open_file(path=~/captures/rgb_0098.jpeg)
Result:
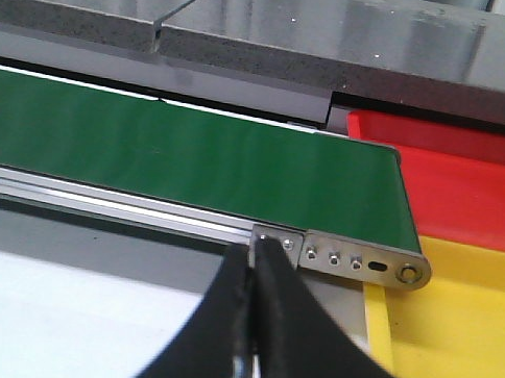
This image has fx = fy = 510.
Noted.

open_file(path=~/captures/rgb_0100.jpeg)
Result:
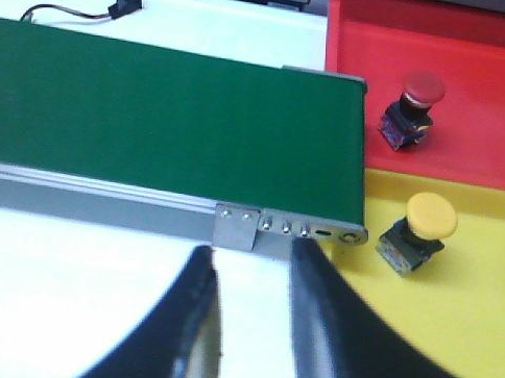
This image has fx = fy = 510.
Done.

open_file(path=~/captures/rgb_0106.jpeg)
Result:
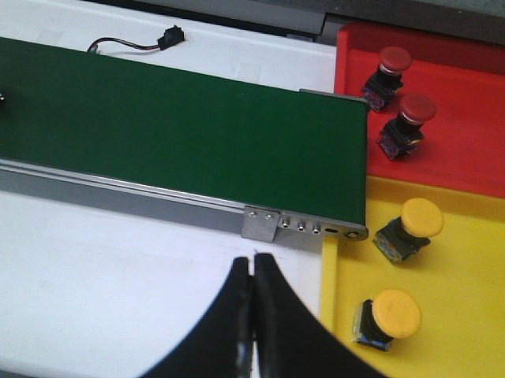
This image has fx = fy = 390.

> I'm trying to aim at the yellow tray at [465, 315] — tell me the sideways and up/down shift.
Right by 0.204 m, down by 0.186 m
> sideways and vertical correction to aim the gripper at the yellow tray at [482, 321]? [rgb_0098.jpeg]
Right by 0.164 m, down by 0.182 m
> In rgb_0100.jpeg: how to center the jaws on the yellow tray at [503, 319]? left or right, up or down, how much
Right by 0.198 m, down by 0.208 m
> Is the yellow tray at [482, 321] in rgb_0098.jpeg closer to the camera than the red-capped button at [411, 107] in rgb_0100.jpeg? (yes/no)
Yes
